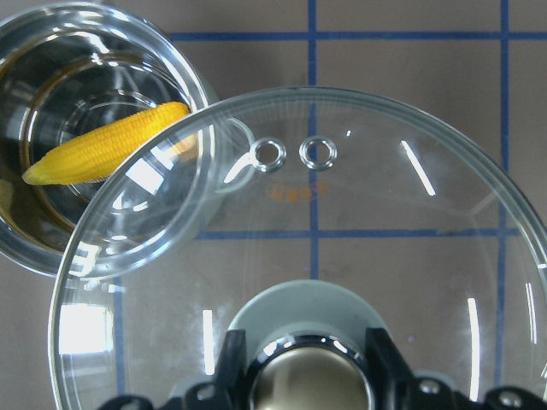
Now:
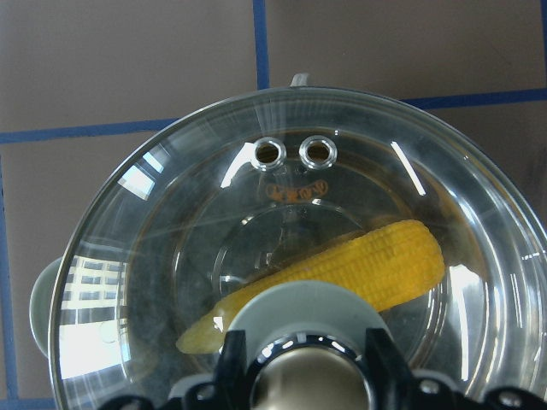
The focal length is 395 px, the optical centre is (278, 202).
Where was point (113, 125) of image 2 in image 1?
out of view
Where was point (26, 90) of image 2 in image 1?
out of view
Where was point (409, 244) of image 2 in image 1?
[161, 104]
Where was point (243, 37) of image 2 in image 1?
out of view
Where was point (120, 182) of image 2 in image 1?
out of view
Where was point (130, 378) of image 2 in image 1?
out of view
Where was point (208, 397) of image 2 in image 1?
on the gripper
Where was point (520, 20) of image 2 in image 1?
out of view
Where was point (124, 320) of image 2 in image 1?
out of view
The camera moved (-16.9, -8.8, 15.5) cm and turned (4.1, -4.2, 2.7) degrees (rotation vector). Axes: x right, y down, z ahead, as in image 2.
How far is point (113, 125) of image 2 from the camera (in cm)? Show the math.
Match in image 1: out of view, so can't triangulate
Depth: about 34.2 cm
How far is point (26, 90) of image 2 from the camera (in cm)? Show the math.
Match in image 1: out of view, so can't triangulate
Depth: about 34.6 cm
